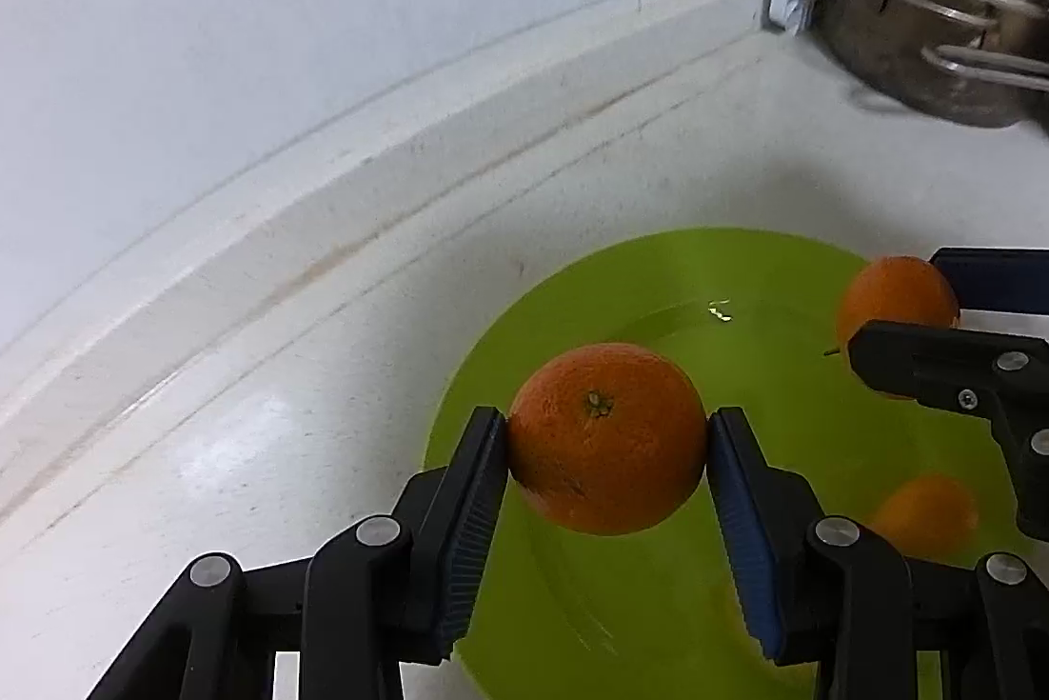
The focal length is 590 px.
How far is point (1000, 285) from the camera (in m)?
0.142
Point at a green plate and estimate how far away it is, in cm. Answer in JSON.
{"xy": [615, 650], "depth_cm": 15.2}
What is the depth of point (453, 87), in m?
0.279
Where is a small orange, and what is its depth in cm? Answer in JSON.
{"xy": [604, 427], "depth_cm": 10.1}
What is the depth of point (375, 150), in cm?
25.8
